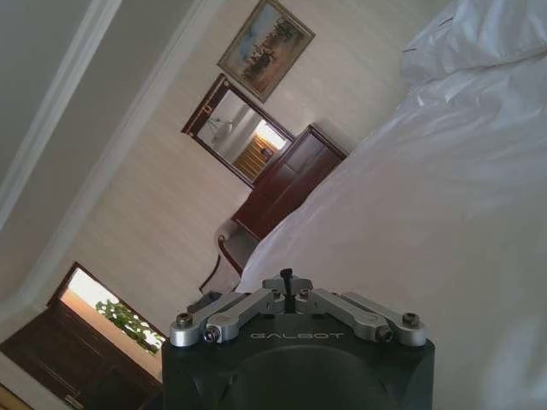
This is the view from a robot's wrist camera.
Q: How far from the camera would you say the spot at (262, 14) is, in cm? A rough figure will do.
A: ~318 centimetres.
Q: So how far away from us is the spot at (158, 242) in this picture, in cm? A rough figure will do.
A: ~402 centimetres.
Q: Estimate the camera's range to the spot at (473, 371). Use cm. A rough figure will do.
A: ~22 centimetres.
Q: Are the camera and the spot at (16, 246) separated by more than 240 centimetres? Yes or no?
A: Yes.
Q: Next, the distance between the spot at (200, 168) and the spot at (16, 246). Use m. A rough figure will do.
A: ~2.11 metres.
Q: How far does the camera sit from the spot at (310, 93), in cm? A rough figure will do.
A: ~330 centimetres.
